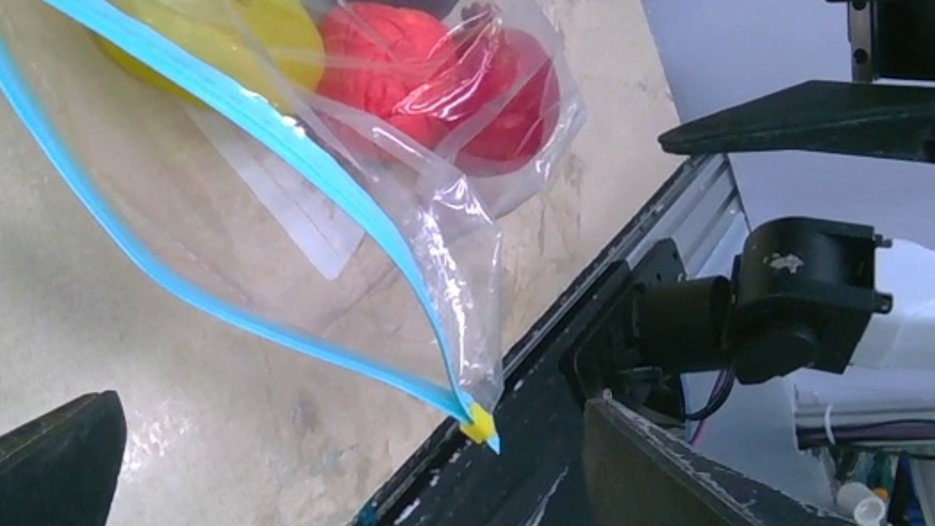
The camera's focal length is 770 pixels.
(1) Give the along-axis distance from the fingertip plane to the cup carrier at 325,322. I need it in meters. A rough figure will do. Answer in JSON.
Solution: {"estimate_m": null}
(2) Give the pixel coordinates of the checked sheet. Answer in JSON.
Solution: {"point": null}
(3) Moving forward 0.21 metres along where it's aimed, does the hand stay short of the bag at 336,157? Answer in JSON.
Solution: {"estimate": false}
